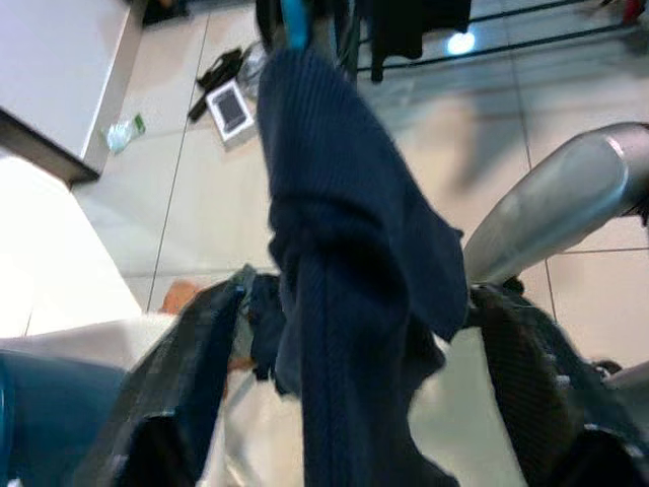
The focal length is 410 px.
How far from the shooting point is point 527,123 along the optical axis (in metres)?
1.116

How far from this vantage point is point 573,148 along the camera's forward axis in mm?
385

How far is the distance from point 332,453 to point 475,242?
53.3 cm

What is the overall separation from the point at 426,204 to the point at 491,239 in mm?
448

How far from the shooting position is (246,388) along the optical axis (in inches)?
39.43

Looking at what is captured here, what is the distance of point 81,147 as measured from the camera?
1.399 metres

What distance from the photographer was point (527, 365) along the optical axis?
0.257 ft

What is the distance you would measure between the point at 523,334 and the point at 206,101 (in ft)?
4.925

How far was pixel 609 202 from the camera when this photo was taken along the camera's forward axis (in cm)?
36.5

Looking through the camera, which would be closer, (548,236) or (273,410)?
(548,236)

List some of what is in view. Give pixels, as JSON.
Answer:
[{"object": "garment", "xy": [346, 253]}]

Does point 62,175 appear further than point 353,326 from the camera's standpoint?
Yes

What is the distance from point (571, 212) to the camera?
396mm

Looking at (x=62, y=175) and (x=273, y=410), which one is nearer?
(x=273, y=410)

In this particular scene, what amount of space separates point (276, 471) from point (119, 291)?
0.670 m

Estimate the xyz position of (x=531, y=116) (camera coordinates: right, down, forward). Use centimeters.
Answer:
(56.7, -34.7, 112.2)

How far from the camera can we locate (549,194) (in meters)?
0.412

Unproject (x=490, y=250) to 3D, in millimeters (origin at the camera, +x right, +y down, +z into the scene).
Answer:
(209, 10, 520)
